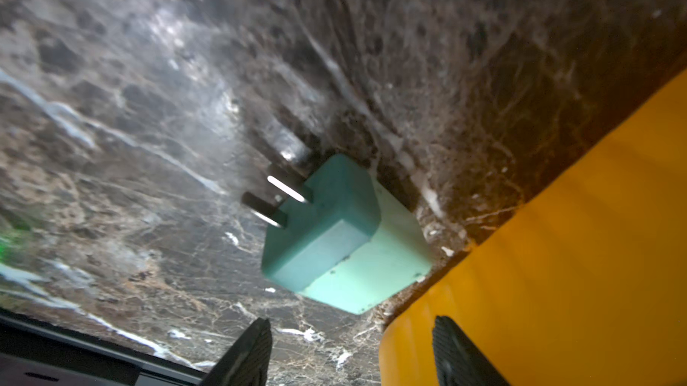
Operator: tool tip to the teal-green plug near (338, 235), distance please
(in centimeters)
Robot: ~4.5 cm
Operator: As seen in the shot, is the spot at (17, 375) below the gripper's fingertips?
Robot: yes
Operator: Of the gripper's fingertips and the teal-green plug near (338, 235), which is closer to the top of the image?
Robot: the teal-green plug near (338, 235)
